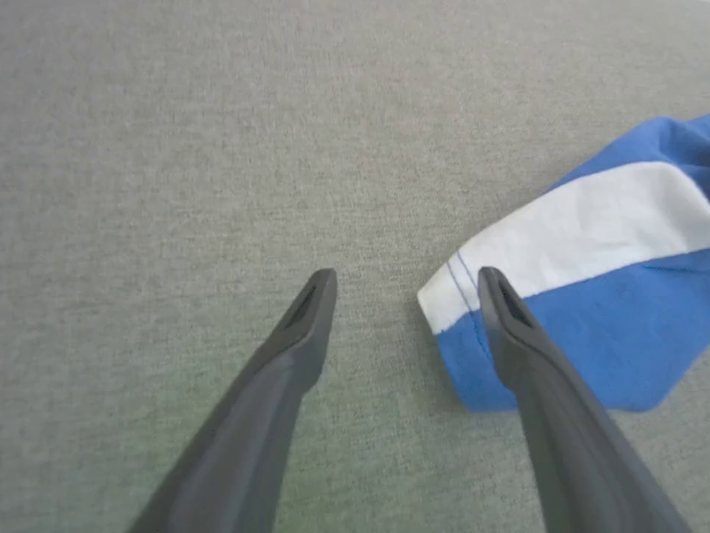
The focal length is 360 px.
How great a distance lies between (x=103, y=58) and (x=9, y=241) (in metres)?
0.093

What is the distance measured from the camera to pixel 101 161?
14.0 centimetres

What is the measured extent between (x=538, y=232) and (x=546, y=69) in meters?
0.138

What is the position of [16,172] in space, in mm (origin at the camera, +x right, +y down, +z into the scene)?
(-121, -34, 135)

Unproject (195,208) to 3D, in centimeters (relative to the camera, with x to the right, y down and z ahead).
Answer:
(-5.7, -2.1, 13.6)

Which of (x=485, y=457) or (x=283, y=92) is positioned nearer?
(x=485, y=457)

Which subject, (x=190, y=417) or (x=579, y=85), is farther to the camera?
(x=579, y=85)

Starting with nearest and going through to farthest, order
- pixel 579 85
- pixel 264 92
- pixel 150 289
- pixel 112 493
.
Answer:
pixel 112 493 < pixel 150 289 < pixel 264 92 < pixel 579 85

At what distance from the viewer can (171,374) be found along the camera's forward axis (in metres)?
0.114

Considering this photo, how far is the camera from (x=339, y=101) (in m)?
0.166

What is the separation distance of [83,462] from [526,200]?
0.585ft

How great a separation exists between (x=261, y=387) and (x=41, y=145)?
138 mm

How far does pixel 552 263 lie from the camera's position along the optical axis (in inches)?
4.77

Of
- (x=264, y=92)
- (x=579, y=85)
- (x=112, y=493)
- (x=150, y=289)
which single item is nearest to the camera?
(x=112, y=493)

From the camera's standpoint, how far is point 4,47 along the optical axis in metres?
0.162

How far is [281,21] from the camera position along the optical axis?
189 millimetres

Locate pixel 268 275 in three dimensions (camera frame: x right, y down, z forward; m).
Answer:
(-0.030, 0.003, 0.129)

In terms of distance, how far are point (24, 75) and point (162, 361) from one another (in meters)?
0.142

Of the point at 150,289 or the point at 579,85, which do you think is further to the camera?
the point at 579,85

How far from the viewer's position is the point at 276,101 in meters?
0.162

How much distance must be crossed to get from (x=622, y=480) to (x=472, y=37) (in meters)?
0.232

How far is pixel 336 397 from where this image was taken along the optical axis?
0.117 metres

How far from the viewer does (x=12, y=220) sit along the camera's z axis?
12.8 centimetres
